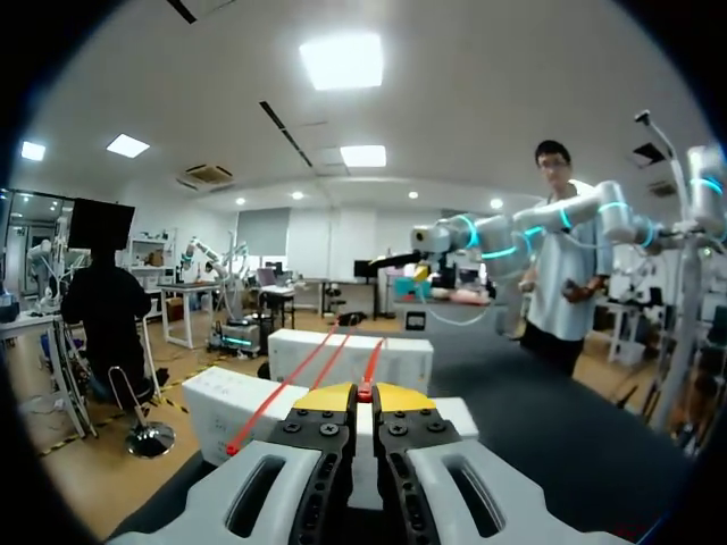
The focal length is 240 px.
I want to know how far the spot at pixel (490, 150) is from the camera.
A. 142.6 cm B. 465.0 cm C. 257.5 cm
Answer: C
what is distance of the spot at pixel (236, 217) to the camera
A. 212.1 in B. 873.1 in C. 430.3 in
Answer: A
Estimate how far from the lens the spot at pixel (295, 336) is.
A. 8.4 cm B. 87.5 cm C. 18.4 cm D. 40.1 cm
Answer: D
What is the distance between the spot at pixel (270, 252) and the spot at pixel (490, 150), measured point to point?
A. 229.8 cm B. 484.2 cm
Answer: B
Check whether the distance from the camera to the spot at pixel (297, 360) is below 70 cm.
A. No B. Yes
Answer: B
